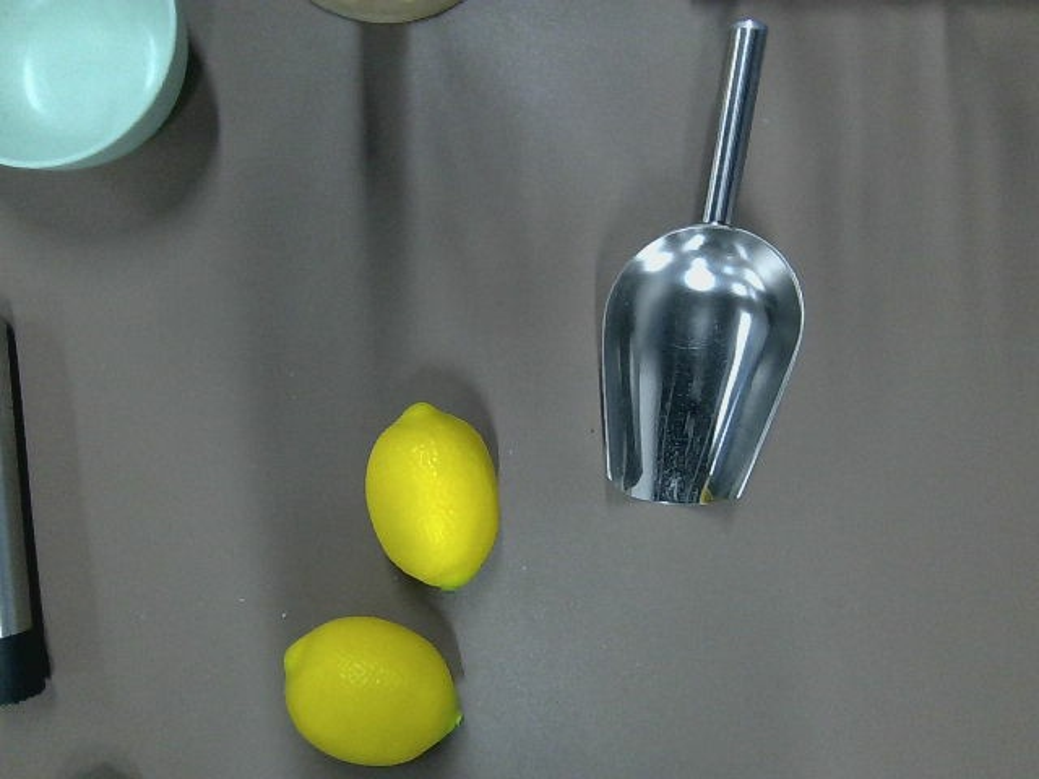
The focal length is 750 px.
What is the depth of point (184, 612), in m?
0.411
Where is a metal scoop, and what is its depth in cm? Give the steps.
Pixel: (705, 315)
Opposite edges: (652, 242), (800, 300)
Size in the image = sqrt((800 - 652)^2 + (300 - 242)^2) = 159 px
Real size: about 7.7 cm
Depth = focal length * real size / size in the image = 750 * 7.7 / 159 = 36.3 cm
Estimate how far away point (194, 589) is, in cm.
41.1
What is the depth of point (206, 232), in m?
0.405
